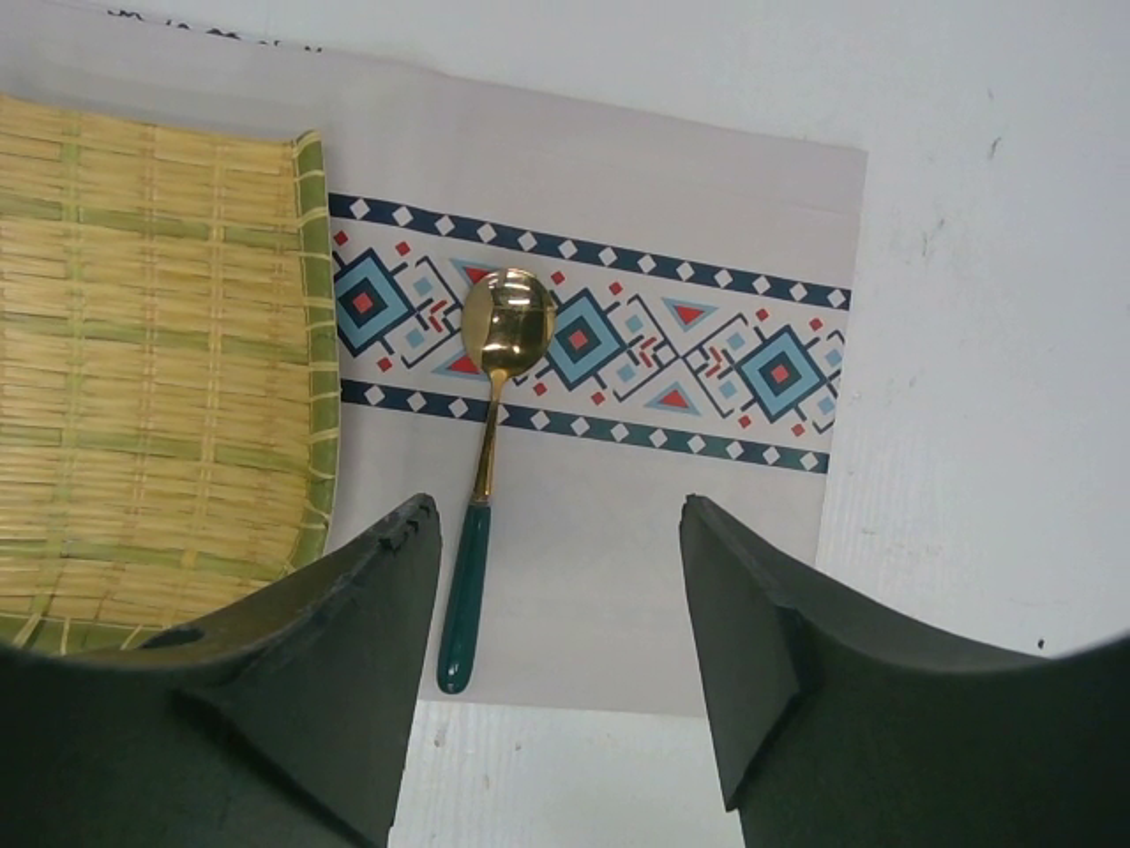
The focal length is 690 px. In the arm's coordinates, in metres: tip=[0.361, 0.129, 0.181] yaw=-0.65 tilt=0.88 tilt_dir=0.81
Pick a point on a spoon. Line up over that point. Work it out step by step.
Spoon: pixel (507, 310)
Spot straight below the gripper: (517, 463)
Error right in the picture ≈ -0.006 m
Error up in the picture ≈ 0.064 m
Picture right, in the arm's axes = (cos(yaw), sin(yaw)) = (cos(-0.65), sin(-0.65)) = (0.796, -0.605)
Picture up, in the arm's axes = (-sin(yaw), cos(yaw)) = (0.605, 0.796)
Move = error right * picture right + error up * picture up = -0.006 * (0.796, -0.605) + 0.064 * (0.605, 0.796) = (0.034, 0.055) m
Goal = tip + move = (0.361, 0.129) + (0.034, 0.055) = (0.395, 0.184) m
Length of the move = sqrt(0.034^2 + 0.055^2) = 0.065 m
Lined up to begin with (within 0.02 m)? 0.065 >= 0.02, so no
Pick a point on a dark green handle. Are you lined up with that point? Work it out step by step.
Dark green handle: pixel (465, 601)
Spot straight below the gripper: (517, 463)
Error right in the picture ≈ -0.023 m
Error up in the picture ≈ -0.060 m
Picture right, in the arm's axes = (cos(yaw), sin(yaw)) = (cos(-0.65), sin(-0.65)) = (0.796, -0.605)
Picture up, in the arm's axes = (-sin(yaw), cos(yaw)) = (0.605, 0.796)
Move = error right * picture right + error up * picture up = -0.023 * (0.796, -0.605) + (-0.060) * (0.605, 0.796) = (-0.055, -0.034) m
Goal = tip + move = (0.361, 0.129) + (-0.055, -0.034) = (0.306, 0.095) m
Length of the move = sqrt((-0.055)^2 + (-0.034)^2) = 0.065 m
Lined up (within 0.02 m)? 0.065 >= 0.02, so no
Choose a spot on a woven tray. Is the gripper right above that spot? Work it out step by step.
Woven tray: pixel (170, 345)
Spot straight below the gripper: (517, 463)
Error right in the picture ≈ -0.142 m
Error up in the picture ≈ 0.050 m
Picture right, in the arm's axes = (cos(yaw), sin(yaw)) = (cos(-0.65), sin(-0.65)) = (0.796, -0.605)
Picture up, in the arm's axes = (-sin(yaw), cos(yaw)) = (0.605, 0.796)
Move = error right * picture right + error up * picture up = -0.142 * (0.796, -0.605) + 0.050 * (0.605, 0.796) = (-0.083, 0.126) m
Goal = tip + move = (0.361, 0.129) + (-0.083, 0.126) = (0.278, 0.255) m
Length of the move = sqrt((-0.083)^2 + 0.126^2) = 0.151 m
Lined up (within 0.02 m)? 0.151 >= 0.02, so no
